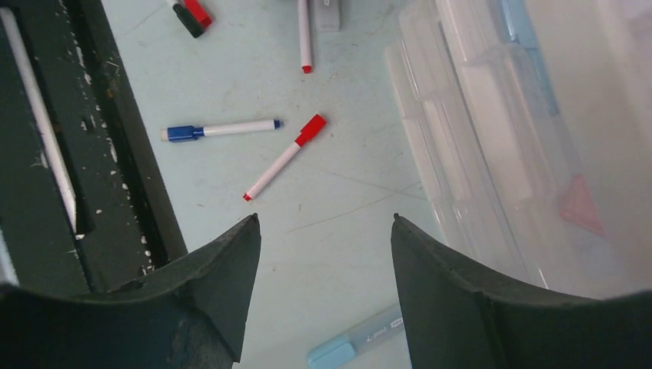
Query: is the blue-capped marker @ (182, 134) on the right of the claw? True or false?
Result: false
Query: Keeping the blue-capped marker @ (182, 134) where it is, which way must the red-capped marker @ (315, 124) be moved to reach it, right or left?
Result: left
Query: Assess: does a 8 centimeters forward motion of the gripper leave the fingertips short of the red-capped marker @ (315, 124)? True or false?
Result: true
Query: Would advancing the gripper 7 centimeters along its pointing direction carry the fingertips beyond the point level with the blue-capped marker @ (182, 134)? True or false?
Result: false
